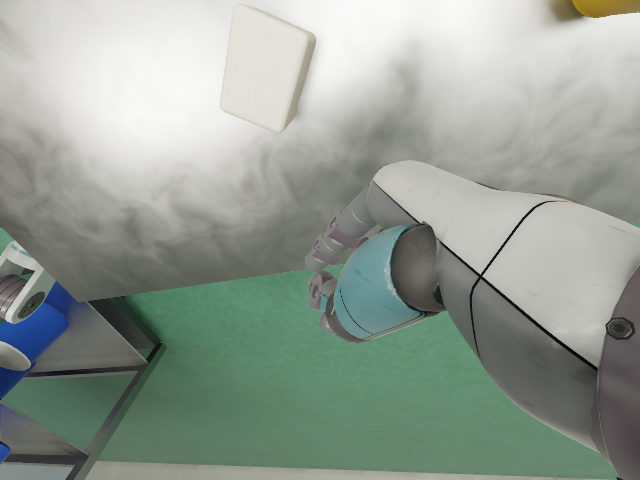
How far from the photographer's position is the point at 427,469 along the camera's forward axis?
288.8 cm

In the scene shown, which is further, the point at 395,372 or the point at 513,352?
the point at 395,372

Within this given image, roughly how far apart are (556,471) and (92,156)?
3947mm

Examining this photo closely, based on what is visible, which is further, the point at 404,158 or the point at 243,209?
the point at 243,209

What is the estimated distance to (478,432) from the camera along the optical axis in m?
2.35

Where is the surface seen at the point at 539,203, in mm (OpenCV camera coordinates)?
(55, -9, 72)

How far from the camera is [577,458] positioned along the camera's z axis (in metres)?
2.41

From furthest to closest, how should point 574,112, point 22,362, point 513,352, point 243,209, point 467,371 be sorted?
point 467,371, point 22,362, point 243,209, point 574,112, point 513,352

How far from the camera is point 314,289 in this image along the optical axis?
0.19 m

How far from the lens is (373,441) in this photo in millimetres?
2664

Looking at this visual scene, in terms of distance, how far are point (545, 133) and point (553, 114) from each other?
0.02 m

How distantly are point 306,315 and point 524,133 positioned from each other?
161.3 cm

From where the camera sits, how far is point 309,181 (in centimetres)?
34.4

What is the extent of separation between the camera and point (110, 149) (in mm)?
350

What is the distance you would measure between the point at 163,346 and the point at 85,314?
54.5 cm

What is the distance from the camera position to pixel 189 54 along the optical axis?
282 mm

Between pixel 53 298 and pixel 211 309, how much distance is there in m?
0.83

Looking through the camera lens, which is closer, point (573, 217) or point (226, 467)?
point (573, 217)

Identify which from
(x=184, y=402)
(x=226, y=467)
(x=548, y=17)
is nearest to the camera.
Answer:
(x=548, y=17)

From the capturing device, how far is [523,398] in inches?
2.62

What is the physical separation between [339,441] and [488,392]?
1.51 meters

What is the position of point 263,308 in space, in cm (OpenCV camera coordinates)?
(-35.0, 42.4, 177.7)

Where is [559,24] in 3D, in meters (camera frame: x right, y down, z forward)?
(0.199, -0.179, 0.239)
